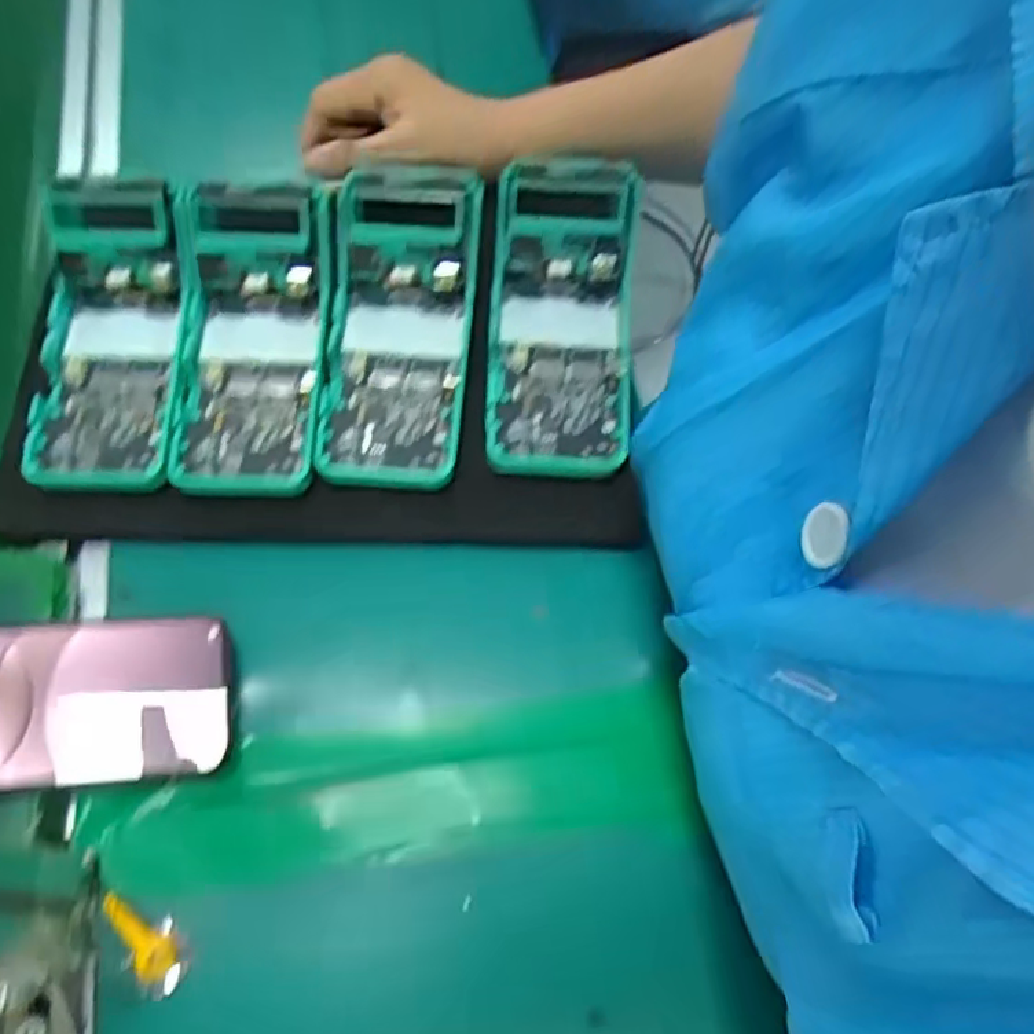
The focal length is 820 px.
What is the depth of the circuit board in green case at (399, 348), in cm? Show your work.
Opposite edges: (413, 165), (386, 488)
Actual size ≈ 17.9 cm
Apparent size = √((413 - 386)² + (488 - 165)²) = 324 px
Distance = focal length · actual size / apparent size = 820 · 17.9 / 324 = 45.3 cm
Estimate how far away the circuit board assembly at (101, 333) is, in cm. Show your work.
Opposite edges: (124, 178), (92, 491)
Actual size ≈ 16.9 cm
Apparent size = √((124 - 92)² + (491 - 178)²) = 315 px
Distance = focal length · actual size / apparent size = 820 · 16.9 / 315 = 44.0 cm
